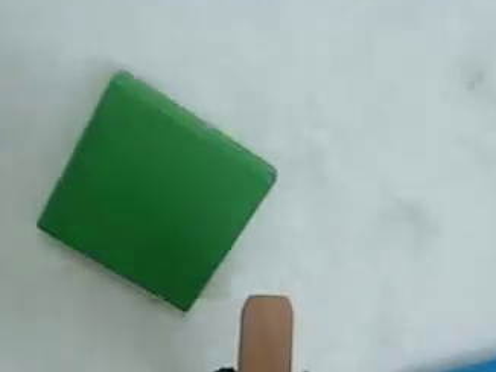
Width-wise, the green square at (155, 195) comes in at 3.5 cm.
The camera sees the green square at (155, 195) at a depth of 13.4 cm.
